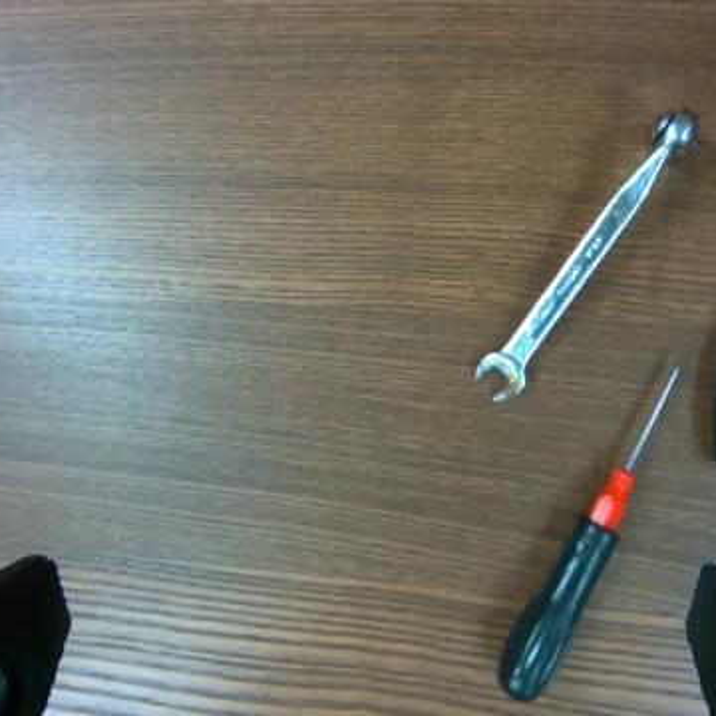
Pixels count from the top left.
The left-right offset of the red-handled screwdriver seen at (537, 643) with respect to the end effector is 6.2 centimeters to the right.
Taken left-right from the claw, the slim silver metal open-ended wrench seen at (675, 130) is located 10.8 centimeters to the right.
The up/down move of the end effector in its own frame that lines it up with the slim silver metal open-ended wrench is 4.9 centimeters up.
Per the wrist feed, pointing the jaws at the red-handled screwdriver seen at (537, 643) needs a move down.
